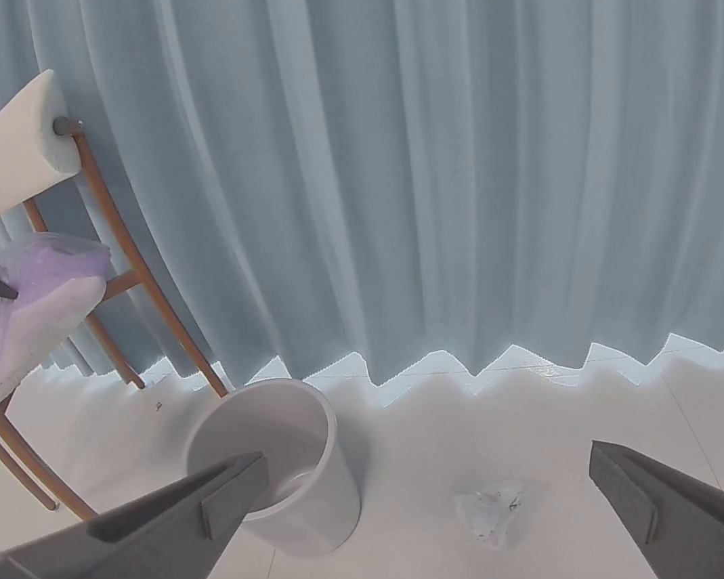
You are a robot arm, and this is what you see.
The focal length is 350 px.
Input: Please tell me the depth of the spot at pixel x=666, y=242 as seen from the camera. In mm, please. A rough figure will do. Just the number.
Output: 492
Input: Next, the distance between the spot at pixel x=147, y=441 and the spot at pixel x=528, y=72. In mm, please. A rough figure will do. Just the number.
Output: 1159
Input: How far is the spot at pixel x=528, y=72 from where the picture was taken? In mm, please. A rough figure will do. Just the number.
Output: 428
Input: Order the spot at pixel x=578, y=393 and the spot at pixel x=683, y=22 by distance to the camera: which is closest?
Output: spot at pixel x=683, y=22
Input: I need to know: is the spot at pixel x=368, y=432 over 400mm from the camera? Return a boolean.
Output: true
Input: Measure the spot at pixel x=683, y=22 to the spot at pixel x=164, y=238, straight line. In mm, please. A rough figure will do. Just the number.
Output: 965
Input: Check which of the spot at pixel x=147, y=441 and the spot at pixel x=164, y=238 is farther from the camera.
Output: spot at pixel x=147, y=441
